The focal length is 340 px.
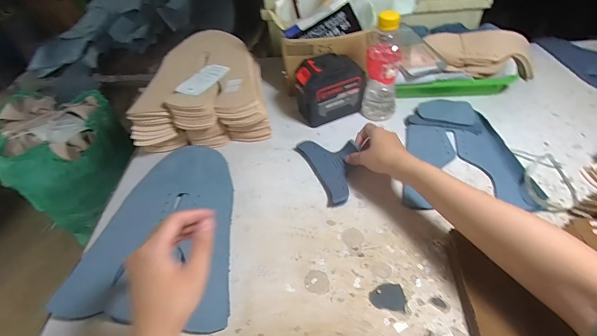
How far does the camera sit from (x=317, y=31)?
0.61 metres

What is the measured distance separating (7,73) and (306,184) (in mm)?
2033

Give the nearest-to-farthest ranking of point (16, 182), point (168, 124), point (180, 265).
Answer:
point (180, 265)
point (168, 124)
point (16, 182)

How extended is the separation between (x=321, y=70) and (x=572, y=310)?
1.462ft

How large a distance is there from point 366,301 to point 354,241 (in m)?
0.08

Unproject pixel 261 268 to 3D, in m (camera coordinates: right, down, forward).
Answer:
(-0.050, 0.133, 0.450)

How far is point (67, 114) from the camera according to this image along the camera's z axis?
106.6cm

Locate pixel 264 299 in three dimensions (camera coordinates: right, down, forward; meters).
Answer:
(-0.042, 0.163, 0.422)

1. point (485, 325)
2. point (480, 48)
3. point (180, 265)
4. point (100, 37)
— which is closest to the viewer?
point (180, 265)

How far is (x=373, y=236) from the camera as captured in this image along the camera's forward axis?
1.542 ft

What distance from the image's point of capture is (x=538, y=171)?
0.52m

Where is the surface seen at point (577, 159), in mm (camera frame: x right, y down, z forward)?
(434, -13, 527)

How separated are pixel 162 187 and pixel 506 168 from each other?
0.54m

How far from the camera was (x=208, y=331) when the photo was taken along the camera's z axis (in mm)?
401

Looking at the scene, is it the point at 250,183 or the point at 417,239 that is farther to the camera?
the point at 250,183

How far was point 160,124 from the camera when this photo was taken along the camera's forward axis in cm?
57.3

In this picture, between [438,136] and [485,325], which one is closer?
[485,325]

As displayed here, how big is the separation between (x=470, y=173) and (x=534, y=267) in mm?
232

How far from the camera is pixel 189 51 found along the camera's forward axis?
2.199ft

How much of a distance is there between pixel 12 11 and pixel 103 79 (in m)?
1.10

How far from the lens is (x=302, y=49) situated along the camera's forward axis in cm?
61.6

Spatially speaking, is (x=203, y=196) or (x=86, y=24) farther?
(x=86, y=24)

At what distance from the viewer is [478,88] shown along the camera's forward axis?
0.63 m
